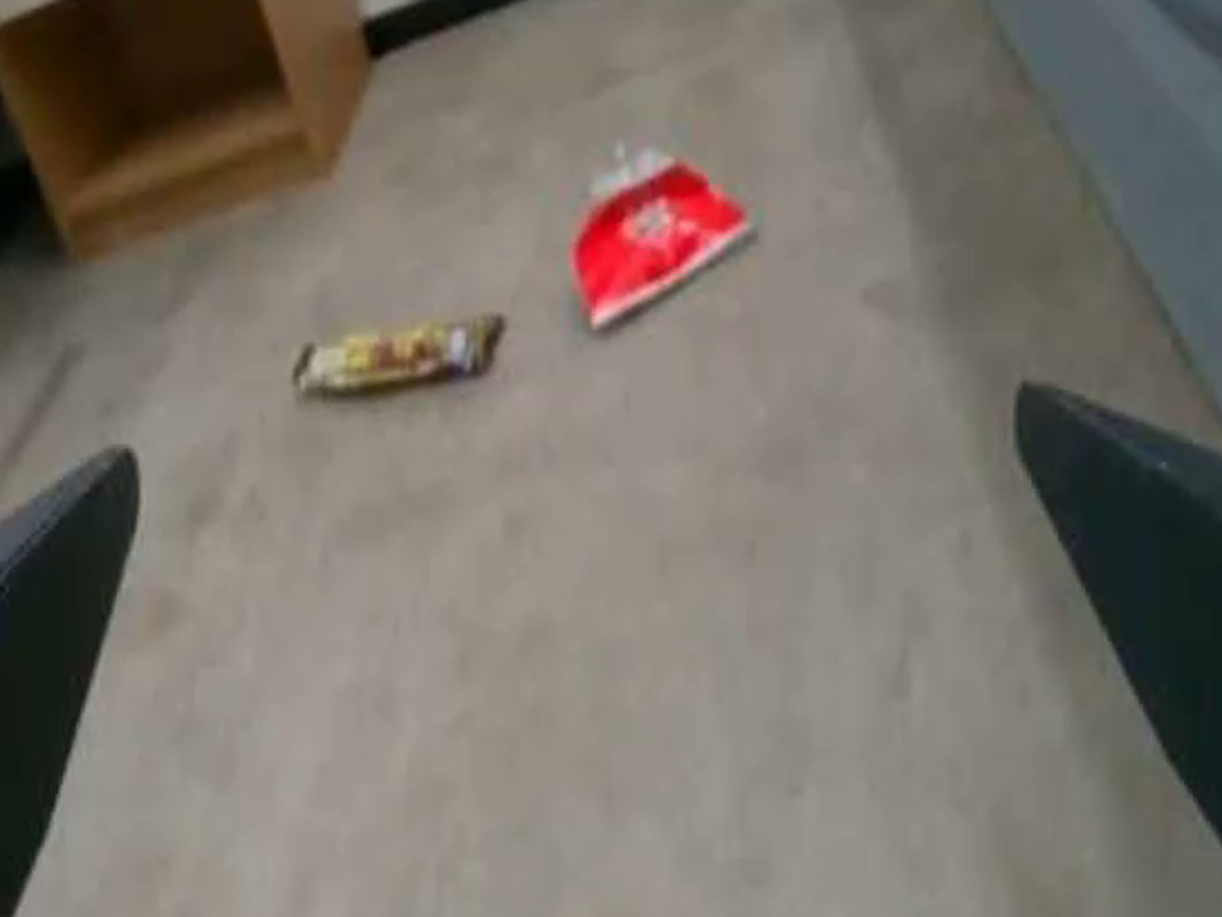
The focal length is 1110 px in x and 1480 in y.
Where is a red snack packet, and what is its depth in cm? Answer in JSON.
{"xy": [662, 220], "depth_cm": 99.5}
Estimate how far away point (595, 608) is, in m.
0.745
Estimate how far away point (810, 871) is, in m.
0.563
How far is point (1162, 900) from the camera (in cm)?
49.3
